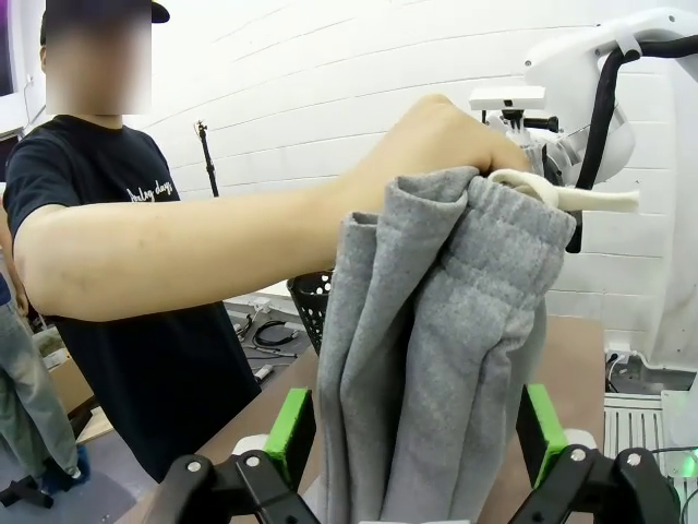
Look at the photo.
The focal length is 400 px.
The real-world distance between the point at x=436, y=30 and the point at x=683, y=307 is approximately 1.66 meters.
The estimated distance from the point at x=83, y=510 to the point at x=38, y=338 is 1.33 meters.
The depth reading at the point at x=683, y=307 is 1.31 meters.
